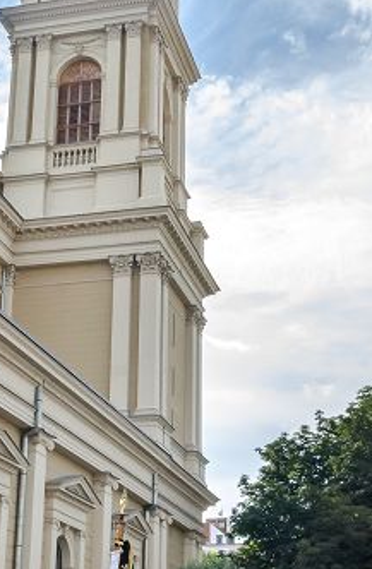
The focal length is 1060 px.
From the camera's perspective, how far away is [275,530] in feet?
118

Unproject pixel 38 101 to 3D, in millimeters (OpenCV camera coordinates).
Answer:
(-4941, -6072, 35992)

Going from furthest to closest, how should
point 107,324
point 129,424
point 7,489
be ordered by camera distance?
point 107,324 → point 129,424 → point 7,489

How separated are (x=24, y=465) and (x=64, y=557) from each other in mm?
4044

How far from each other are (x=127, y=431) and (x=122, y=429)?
34 centimetres

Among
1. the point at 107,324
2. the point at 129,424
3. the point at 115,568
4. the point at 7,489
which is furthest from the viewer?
the point at 107,324

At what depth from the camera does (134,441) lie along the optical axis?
28.7m

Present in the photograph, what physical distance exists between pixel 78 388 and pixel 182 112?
59.7 ft

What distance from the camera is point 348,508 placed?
3312 cm

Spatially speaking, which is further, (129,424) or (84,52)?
(84,52)

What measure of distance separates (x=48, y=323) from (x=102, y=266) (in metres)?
2.45

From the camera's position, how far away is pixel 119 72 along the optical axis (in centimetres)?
3556

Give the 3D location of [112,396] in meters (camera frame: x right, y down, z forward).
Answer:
(-2.23, 3.40, 32.00)

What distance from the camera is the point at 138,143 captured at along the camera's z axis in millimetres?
34617

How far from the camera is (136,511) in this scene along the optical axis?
29.8m

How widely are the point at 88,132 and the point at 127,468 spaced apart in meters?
12.5

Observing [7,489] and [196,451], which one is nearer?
[7,489]

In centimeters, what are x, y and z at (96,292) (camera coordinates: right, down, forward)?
(-280, 26, 3334)

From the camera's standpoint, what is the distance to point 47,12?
36733 millimetres

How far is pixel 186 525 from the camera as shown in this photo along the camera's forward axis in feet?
113

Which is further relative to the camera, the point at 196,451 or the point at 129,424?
the point at 196,451

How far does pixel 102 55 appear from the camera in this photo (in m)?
36.4

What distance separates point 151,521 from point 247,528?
6.58m
